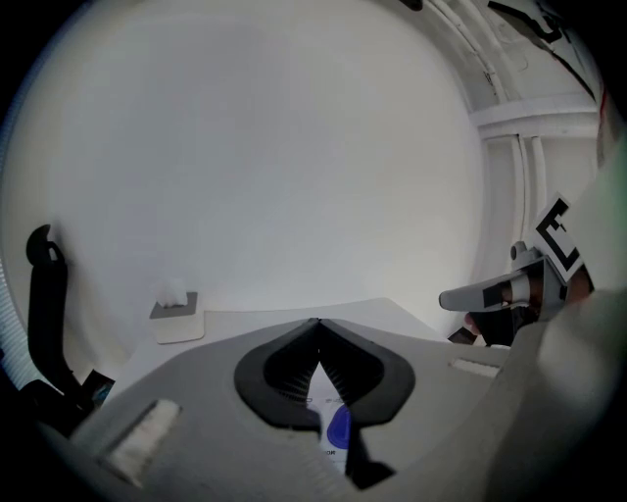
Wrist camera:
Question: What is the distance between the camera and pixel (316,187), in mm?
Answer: 385 mm

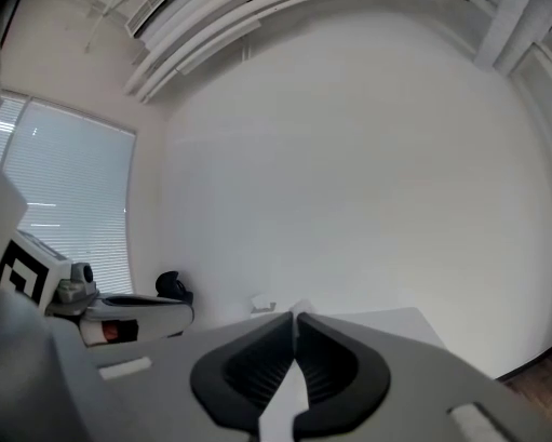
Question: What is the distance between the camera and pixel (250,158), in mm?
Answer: 908 mm

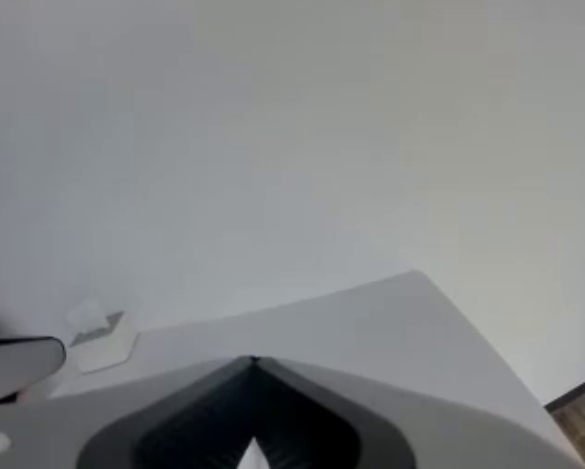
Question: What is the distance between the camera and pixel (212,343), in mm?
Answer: 502 mm

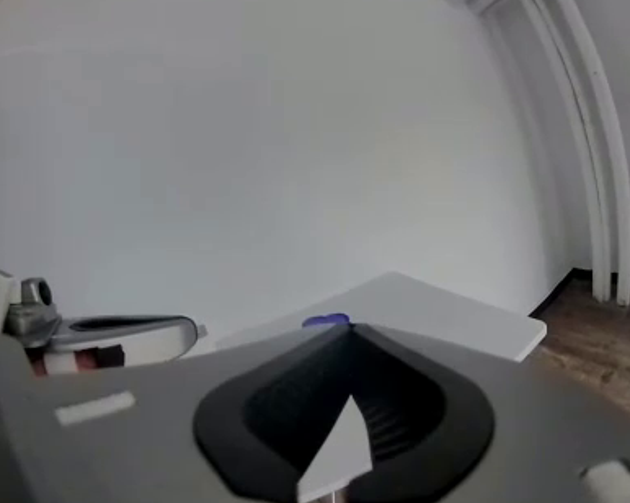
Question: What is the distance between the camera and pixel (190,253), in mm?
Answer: 744 mm

